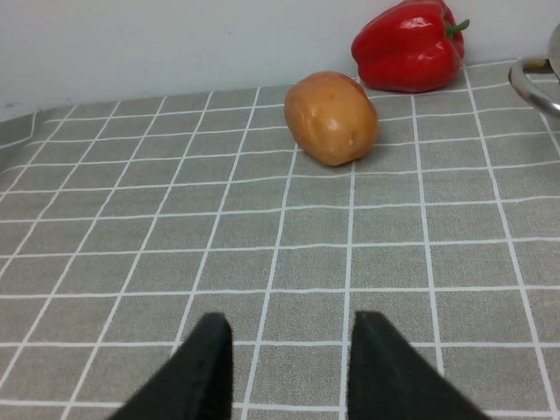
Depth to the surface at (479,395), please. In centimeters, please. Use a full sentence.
The z-distance from the camera to the surface at (479,395) is 27.8 cm.
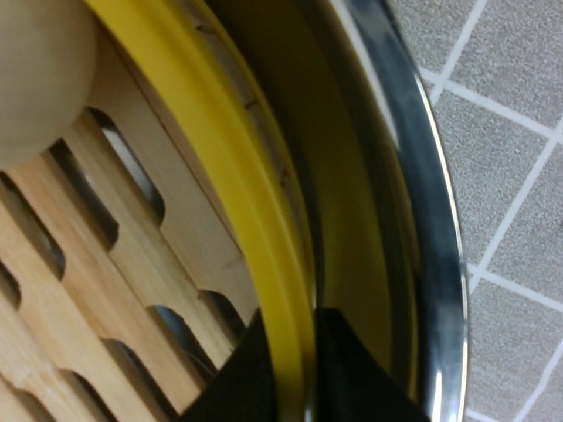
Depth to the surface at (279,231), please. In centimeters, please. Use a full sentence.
The z-distance from the camera to the surface at (279,231) is 8.4 cm.
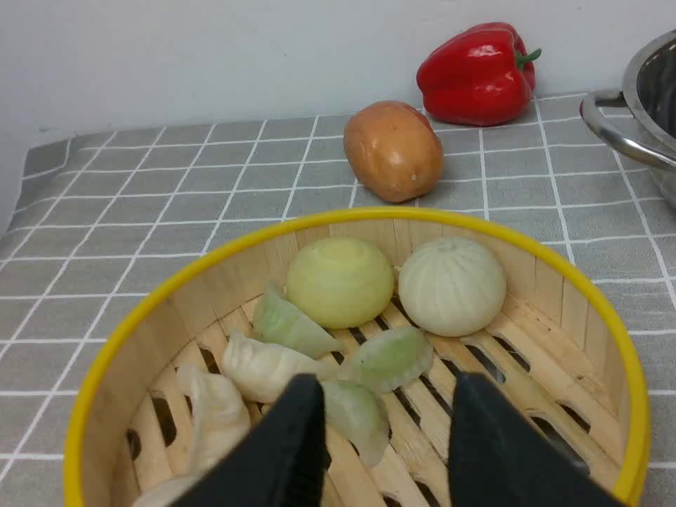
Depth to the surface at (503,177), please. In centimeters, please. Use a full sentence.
The z-distance from the camera to the surface at (503,177) is 44.3 cm.
